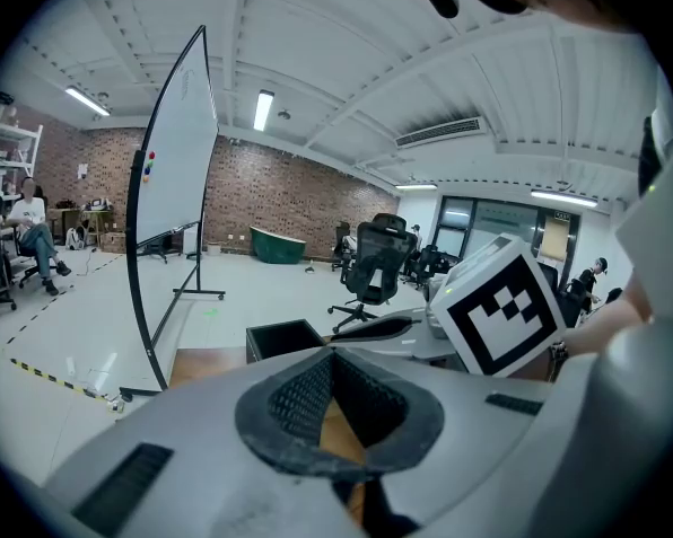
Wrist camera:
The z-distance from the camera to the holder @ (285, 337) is 22.0cm.
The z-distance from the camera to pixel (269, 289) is 225.1cm.
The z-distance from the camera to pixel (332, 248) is 464.4cm.
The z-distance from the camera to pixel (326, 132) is 291.1cm.
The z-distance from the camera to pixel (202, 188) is 118.8cm.
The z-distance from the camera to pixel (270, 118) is 256.3cm.
